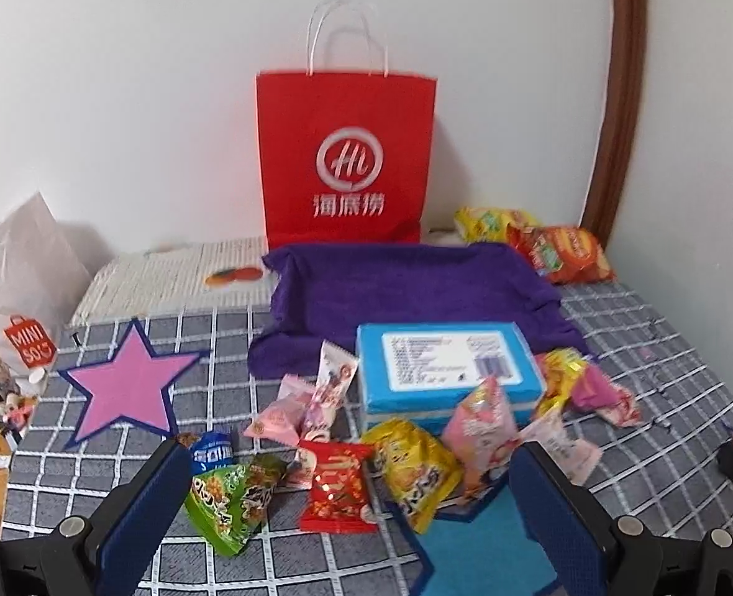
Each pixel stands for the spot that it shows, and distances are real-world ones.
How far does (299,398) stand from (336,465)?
0.076 metres

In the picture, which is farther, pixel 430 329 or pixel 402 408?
pixel 430 329

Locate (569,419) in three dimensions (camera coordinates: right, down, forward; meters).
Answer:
(0.205, 0.116, 0.330)

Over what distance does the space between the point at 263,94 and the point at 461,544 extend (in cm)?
49.3

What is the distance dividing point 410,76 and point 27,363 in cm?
73.2

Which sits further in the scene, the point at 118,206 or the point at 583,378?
the point at 118,206

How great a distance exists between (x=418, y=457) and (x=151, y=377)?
0.280 meters

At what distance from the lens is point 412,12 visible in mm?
476

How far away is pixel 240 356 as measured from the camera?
0.381m

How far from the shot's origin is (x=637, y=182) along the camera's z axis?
0.639m

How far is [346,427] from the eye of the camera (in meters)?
0.318

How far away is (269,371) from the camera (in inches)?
14.06

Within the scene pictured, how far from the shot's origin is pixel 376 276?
0.520 meters

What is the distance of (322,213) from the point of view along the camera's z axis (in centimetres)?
51.3

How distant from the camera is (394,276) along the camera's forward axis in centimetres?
52.3

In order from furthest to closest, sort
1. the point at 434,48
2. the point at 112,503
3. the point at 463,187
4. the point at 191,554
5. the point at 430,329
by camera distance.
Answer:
the point at 463,187 > the point at 434,48 > the point at 430,329 > the point at 191,554 > the point at 112,503

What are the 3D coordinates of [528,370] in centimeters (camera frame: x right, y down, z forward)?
(14.3, 6.1, 31.0)
